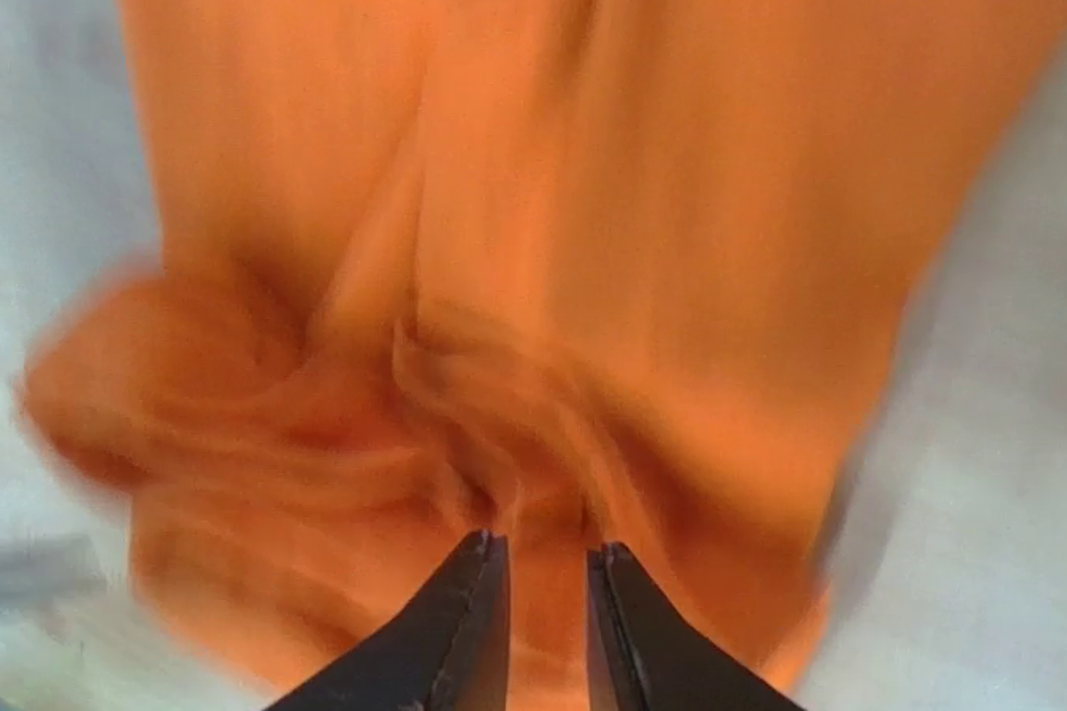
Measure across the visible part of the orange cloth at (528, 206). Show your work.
Real size: about 16.3 cm
Opposite edges: (124, 25), (887, 367)
Size in the image = sqrt((887 - 124)^2 + (367 - 25)^2) = 836 px
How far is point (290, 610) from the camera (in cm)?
23.7
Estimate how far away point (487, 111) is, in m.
0.176
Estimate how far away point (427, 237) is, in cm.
19.2
